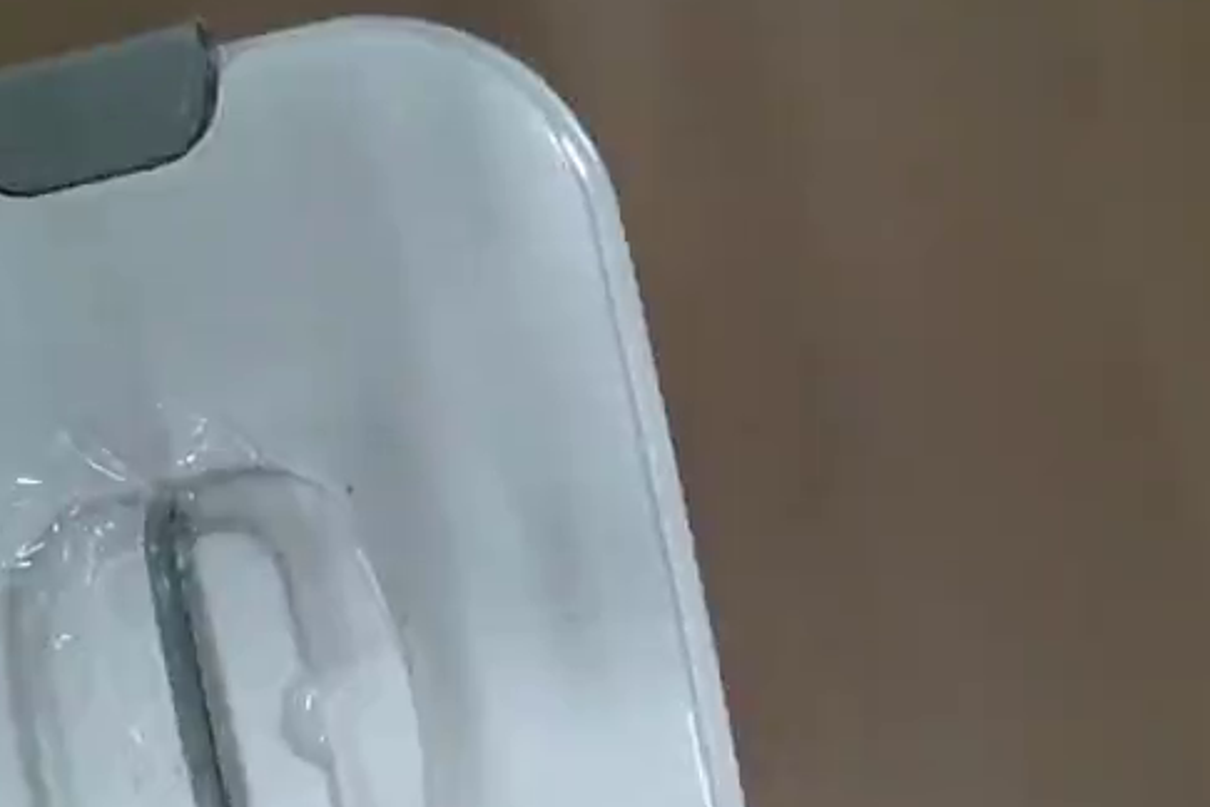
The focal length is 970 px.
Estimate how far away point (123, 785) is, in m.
0.228
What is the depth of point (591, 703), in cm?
22.1
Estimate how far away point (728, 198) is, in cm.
22.0
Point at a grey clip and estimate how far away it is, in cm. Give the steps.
Pixel: (70, 120)
Endpoints: (69, 52), (100, 178)
Size in the image = √((100 - 69)² + (178 - 52)²) = 130 px
True size ≈ 2.8 cm
Distance from the camera = focal length × true size / size in the image = 970 × 2.8 / 130 = 20.9 cm
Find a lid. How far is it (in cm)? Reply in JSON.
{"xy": [369, 285], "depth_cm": 22.1}
